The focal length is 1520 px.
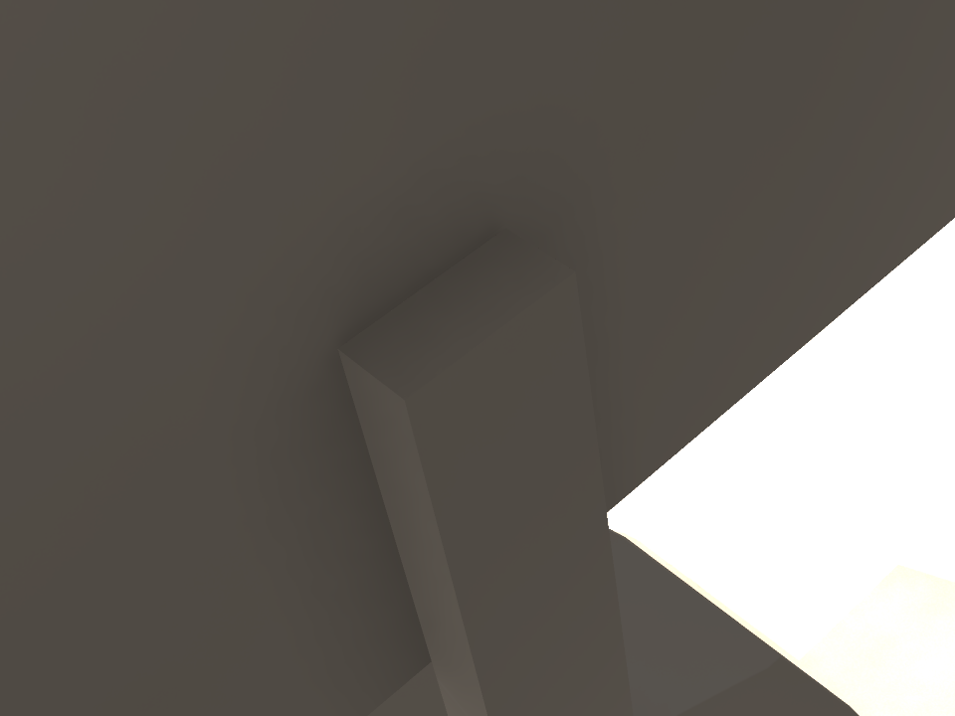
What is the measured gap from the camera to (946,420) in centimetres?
67.8

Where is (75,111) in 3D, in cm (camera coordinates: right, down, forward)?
(-7.5, -4.6, 28.3)

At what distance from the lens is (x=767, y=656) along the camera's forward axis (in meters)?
0.597

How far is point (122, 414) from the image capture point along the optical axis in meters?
0.328

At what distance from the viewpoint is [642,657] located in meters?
0.605

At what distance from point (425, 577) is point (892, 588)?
0.278m

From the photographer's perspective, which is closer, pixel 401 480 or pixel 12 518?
pixel 12 518

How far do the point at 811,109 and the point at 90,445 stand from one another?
24.5 cm

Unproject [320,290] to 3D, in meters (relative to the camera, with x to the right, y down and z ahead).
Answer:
(-0.036, -0.015, 0.351)

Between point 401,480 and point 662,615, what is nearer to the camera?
point 401,480

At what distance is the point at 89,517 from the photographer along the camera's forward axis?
33.6 cm

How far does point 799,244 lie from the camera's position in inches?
19.46

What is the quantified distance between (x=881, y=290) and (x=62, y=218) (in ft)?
1.717

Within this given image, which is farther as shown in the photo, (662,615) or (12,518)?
(662,615)

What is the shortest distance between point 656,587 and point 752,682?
5.8 centimetres

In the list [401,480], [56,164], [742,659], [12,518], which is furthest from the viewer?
[742,659]

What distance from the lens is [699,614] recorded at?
24.21 inches

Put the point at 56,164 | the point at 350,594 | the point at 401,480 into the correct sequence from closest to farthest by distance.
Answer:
the point at 56,164 → the point at 401,480 → the point at 350,594

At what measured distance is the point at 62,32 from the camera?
27.3cm

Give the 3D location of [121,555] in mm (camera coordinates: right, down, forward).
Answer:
(-81, 45, 349)

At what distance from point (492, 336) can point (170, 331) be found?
0.253ft

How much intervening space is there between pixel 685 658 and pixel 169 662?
0.907 feet

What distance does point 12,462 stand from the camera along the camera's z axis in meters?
0.314
